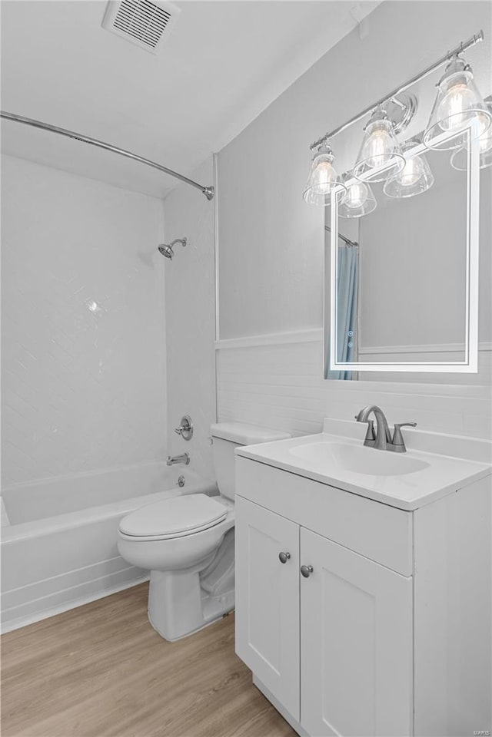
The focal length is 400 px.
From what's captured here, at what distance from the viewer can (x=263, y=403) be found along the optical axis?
199cm

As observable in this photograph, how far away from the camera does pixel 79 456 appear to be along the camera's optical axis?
2.63 metres

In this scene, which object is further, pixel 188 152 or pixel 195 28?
pixel 188 152

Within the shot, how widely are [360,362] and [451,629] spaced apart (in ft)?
2.77

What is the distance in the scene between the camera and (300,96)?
175 cm

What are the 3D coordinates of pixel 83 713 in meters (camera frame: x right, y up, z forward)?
(-0.52, -1.11, 1.28)

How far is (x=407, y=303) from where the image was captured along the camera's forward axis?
1.35 meters

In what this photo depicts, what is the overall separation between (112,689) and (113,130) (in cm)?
253

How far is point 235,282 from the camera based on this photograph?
2199 mm

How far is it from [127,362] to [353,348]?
184cm

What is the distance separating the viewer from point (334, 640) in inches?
39.0

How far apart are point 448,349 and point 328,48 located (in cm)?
131

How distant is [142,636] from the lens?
1.66m

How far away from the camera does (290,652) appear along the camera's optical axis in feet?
3.70

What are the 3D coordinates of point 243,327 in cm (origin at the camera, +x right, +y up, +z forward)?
(-1, 22, 214)

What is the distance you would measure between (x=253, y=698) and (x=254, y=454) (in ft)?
2.72

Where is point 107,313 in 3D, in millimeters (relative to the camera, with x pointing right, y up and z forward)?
(-962, 381, 2768)

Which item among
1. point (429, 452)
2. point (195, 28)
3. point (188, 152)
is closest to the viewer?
point (429, 452)

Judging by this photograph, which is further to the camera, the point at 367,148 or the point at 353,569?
the point at 367,148

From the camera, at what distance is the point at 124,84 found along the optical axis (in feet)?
5.92

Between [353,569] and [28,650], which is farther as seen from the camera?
[28,650]

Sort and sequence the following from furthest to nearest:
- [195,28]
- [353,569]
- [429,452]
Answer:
[195,28], [429,452], [353,569]

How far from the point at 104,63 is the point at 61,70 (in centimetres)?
20
